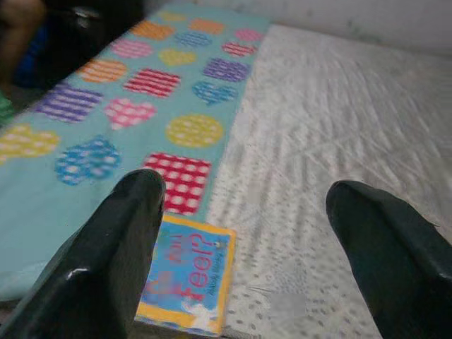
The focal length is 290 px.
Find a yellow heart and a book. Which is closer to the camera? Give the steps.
Yellow heart: pixel (171, 56), depth ≈ 92.6 cm
Book: pixel (184, 296), depth ≈ 38.5 cm
Comparison: 38.5 < 92.6
Closer: book
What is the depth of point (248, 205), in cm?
52.7
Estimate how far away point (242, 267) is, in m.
0.44
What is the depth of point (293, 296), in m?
0.41
